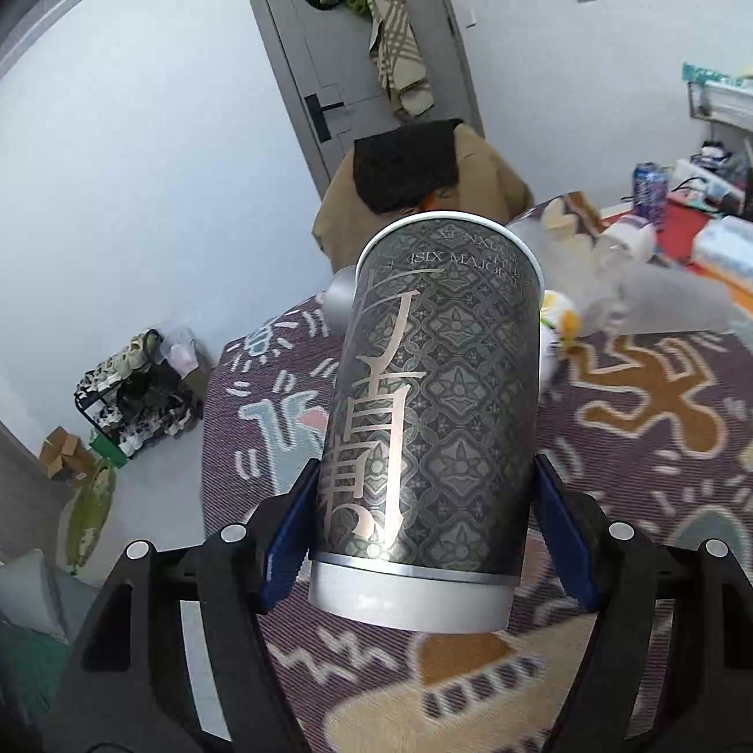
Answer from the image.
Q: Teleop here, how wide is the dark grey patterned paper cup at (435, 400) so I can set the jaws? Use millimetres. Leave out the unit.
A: 67
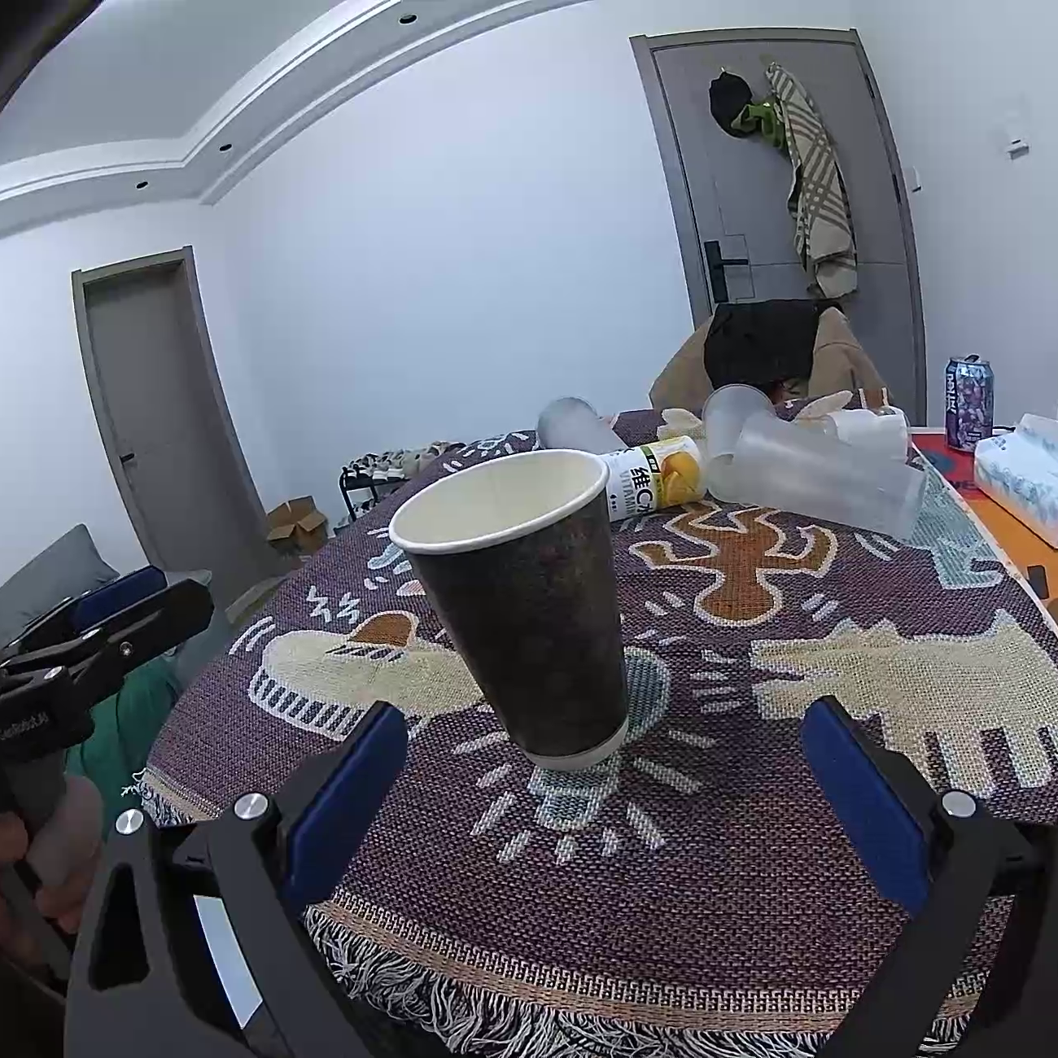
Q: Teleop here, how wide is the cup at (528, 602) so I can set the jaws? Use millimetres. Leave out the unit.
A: 70
